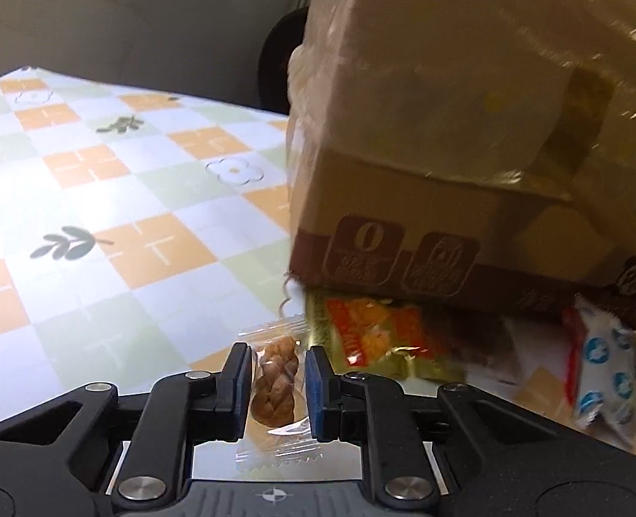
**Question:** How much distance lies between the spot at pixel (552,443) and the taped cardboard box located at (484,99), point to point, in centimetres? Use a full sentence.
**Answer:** The distance separating the spot at pixel (552,443) and the taped cardboard box located at (484,99) is roughly 15.1 centimetres.

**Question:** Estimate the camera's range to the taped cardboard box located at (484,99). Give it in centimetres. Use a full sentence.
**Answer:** In this image, the depth of the taped cardboard box located at (484,99) is roughly 17.8 centimetres.

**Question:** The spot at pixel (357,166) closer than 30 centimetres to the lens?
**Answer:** yes

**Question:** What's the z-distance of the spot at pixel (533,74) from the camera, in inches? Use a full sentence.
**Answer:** Looking through the camera, the spot at pixel (533,74) is about 6.7 inches away.

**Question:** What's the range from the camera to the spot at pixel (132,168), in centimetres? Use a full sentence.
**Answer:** From where the picture was taken, the spot at pixel (132,168) is about 29.9 centimetres away.

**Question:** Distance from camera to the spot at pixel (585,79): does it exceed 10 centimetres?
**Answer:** yes

